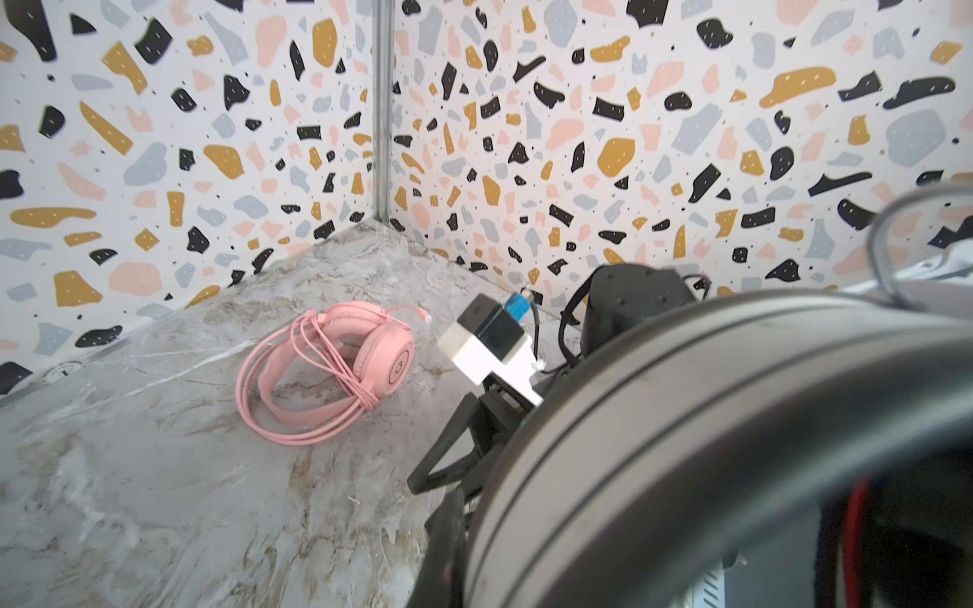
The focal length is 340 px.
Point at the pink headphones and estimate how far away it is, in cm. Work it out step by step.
Pixel: (373, 338)
Edge pixels: (299, 316), (368, 410)
Apparent span = sqrt((368 - 299)^2 + (410 - 316)^2) = 117 px
Physical span ≈ 16.7 cm
Depth = focal length * physical span / apparent span = 340 * 16.7 / 117 = 48.5 cm
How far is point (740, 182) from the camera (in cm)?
54.7
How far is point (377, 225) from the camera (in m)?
0.828
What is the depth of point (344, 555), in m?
0.375
